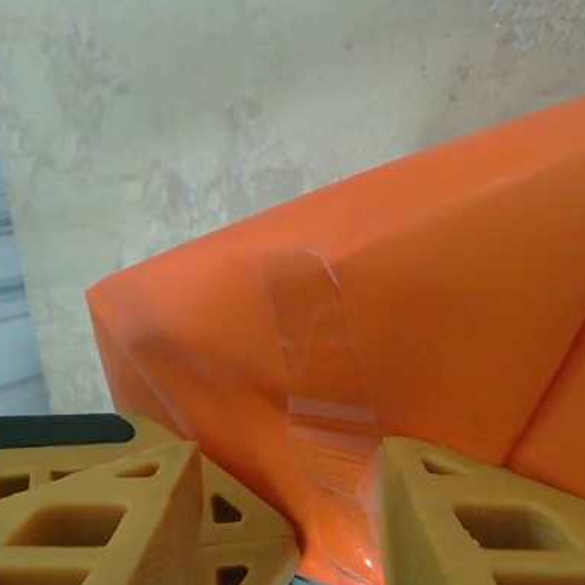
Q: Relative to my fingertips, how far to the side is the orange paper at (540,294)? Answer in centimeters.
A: Right: 2.9 centimeters.
